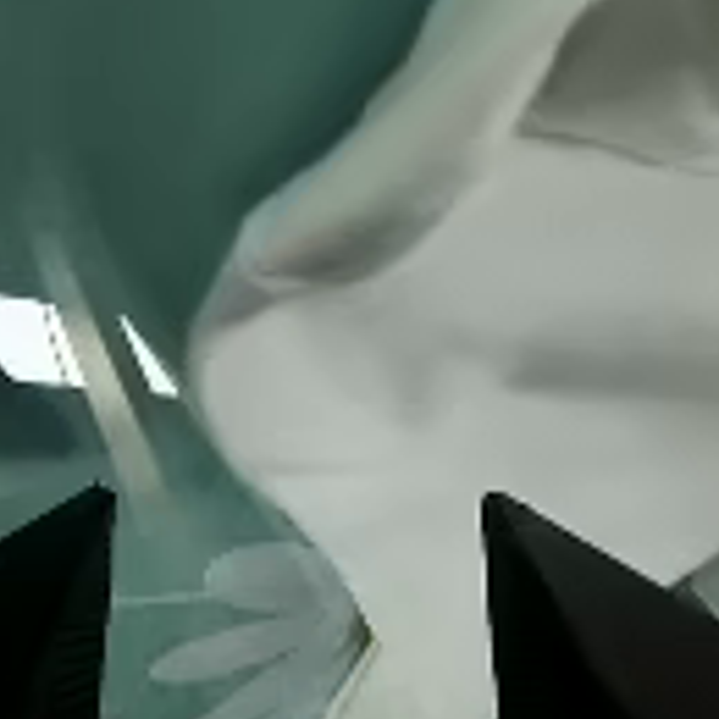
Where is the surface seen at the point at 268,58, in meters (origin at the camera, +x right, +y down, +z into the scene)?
(-0.011, -0.036, 0.158)

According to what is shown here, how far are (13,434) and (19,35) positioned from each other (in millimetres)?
58

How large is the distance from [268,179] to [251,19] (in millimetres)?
24

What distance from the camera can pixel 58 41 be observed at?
0.141 meters

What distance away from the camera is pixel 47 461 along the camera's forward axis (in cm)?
18.1

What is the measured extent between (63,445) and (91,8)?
0.064m

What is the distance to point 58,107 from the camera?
14.6 centimetres

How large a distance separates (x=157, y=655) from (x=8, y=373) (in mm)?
75

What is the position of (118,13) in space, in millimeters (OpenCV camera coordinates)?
(-26, -38, 143)

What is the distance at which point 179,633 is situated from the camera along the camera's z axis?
0.733ft

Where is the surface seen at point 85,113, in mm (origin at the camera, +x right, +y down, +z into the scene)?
(-31, -28, 149)

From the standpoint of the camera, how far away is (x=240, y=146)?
16.4cm

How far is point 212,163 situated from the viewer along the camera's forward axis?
164 mm

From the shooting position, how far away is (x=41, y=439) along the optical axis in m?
0.177

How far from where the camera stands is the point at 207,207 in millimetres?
167

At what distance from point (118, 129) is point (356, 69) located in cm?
3.2

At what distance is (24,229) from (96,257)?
1.1cm

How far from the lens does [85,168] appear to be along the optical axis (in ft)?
0.504
